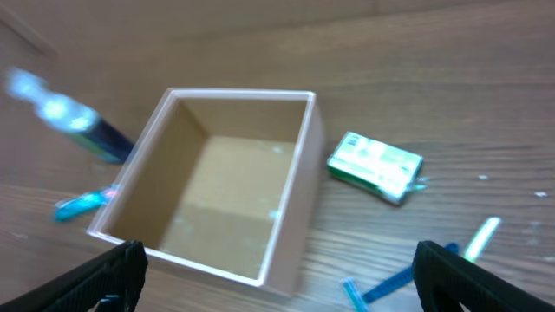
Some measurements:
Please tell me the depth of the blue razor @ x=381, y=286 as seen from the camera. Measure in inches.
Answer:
10.6 in.
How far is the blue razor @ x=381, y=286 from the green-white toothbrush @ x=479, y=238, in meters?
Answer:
0.105 m.
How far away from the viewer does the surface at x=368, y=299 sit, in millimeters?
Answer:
268 mm.
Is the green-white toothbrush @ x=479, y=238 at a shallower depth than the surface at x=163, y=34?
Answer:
Yes.
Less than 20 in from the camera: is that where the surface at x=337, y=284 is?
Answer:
Yes.
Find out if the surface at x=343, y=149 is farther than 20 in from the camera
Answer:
No.
